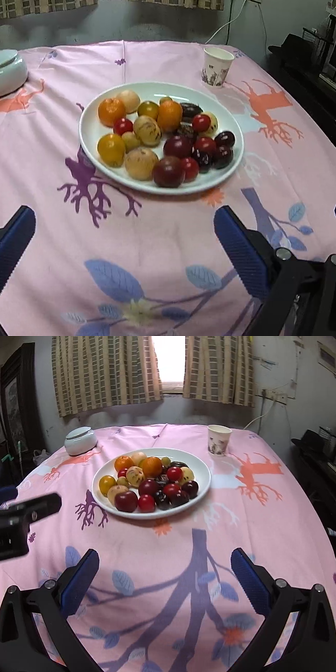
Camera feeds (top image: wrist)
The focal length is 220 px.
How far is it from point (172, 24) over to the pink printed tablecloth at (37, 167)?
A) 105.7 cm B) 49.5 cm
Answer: A)
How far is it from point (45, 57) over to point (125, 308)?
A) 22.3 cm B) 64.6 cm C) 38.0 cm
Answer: B)
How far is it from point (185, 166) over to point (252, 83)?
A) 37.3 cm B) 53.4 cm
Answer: A)
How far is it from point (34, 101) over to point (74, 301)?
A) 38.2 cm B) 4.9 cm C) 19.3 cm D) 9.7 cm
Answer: A)
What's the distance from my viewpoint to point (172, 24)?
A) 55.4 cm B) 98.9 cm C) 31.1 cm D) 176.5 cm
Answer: B)
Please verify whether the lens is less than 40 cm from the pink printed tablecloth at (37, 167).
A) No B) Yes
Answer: B)
